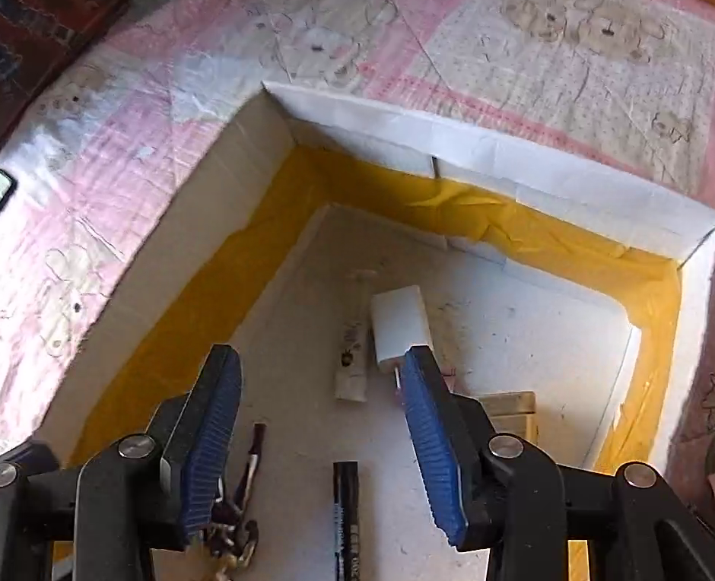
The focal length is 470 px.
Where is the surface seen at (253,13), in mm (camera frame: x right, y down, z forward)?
(-110, -301, 437)

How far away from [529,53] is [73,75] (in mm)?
539

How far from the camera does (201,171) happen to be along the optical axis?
20.3cm

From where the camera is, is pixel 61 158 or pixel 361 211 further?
pixel 61 158

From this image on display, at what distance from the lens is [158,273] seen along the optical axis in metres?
0.20

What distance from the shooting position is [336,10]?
40.4 cm

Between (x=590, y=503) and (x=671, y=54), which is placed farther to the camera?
(x=671, y=54)

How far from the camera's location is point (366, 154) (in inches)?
8.95

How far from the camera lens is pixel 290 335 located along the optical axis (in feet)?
0.96

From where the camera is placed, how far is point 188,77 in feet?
1.38

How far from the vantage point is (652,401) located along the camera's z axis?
0.544 ft

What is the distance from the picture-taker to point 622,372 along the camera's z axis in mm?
232

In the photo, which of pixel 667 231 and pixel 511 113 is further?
pixel 511 113

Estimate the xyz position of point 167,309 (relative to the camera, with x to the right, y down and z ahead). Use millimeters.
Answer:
(-93, 11, 217)

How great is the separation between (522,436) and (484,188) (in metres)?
0.11

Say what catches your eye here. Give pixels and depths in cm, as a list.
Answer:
- white charger [400,326]: 25.3 cm
- small tube [354,345]: 26.9 cm
- black marker [347,566]: 22.1 cm

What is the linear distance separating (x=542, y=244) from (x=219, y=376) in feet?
0.58

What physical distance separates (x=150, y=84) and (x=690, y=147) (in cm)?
51.3
